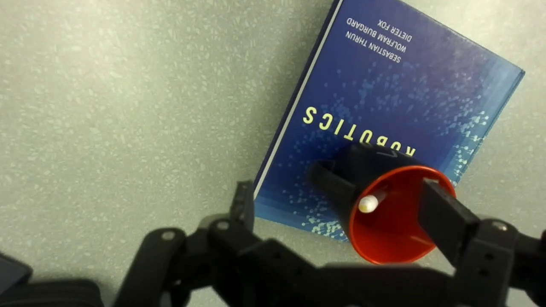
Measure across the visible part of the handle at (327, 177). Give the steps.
Actual size ≈ 4.2 cm
Endpoints: (314, 162), (349, 202)
Size in the image = √((349 − 314)² + (202 − 162)²) = 53 px
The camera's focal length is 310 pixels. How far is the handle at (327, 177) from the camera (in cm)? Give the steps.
Distance from the camera = focal length × actual size / size in the image = 310 × 4.2 / 53 = 24.6 cm
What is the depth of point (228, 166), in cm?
33.0
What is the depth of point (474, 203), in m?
0.401
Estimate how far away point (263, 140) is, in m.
0.327
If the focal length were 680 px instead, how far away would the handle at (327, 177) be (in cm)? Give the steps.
Distance from the camera = focal length × actual size / size in the image = 680 × 4.2 / 53 = 53.9 cm
